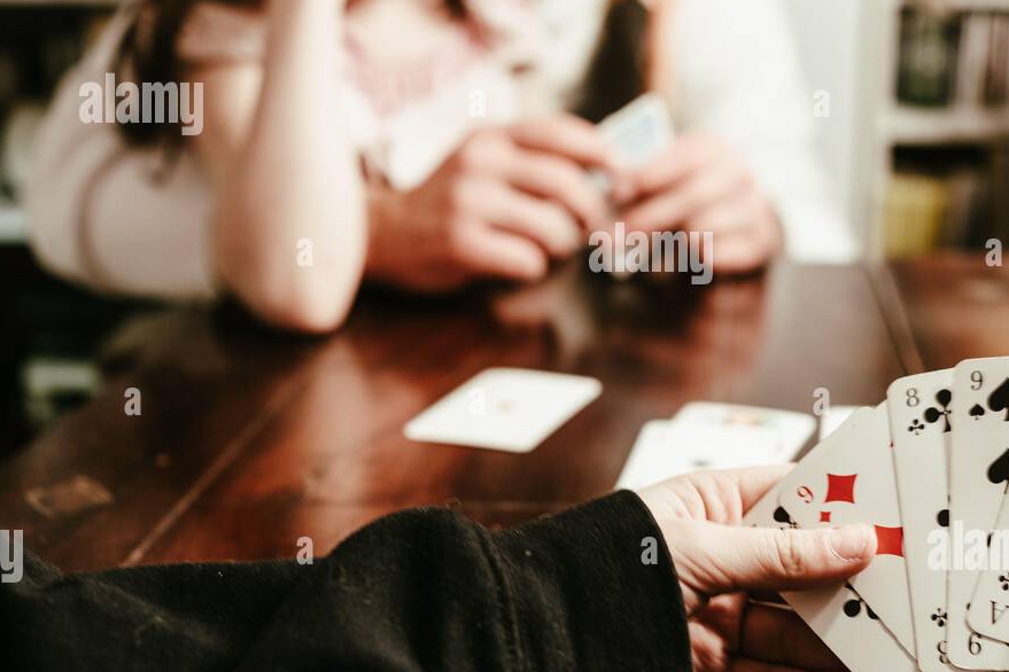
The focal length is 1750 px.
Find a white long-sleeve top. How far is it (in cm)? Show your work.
Position in the image: (700, 62)
Endpoints: (25, 200), (790, 32)
Apparent size = sqrt((790 - 25)^2 + (200 - 32)^2) = 783 px
True size: about 57.0 cm
Distance = focal length * true size / apparent size = 1750 * 57.0 / 783 = 127.4 cm
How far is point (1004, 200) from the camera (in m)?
1.554
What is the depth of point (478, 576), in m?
0.515
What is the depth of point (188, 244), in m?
1.118
